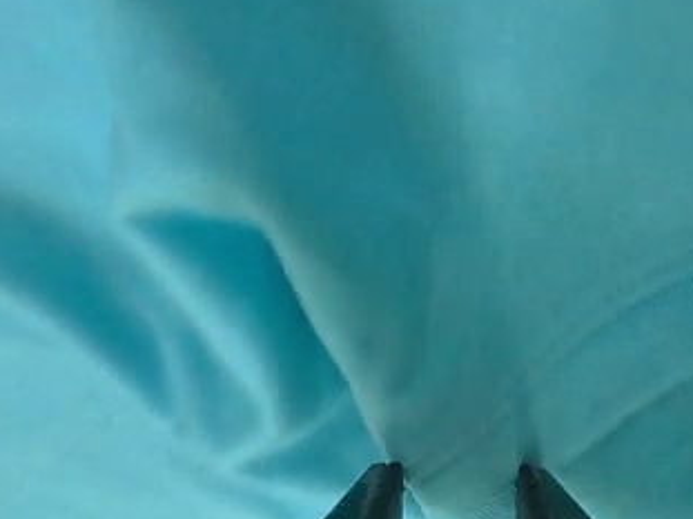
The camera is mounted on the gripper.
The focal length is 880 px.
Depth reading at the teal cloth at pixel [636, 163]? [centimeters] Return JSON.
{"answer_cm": 13.2}
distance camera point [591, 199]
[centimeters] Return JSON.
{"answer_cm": 13.6}
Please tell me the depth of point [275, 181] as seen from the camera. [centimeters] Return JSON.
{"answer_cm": 14.4}
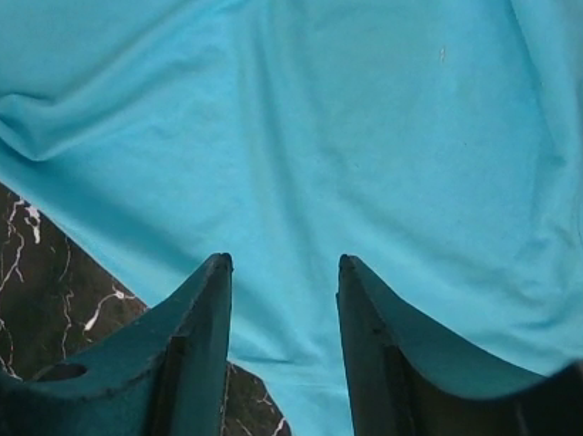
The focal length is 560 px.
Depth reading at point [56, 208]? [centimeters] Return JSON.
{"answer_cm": 34.8}
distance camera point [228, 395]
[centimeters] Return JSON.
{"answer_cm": 37.7}
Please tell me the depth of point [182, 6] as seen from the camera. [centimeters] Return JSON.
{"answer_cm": 31.1}
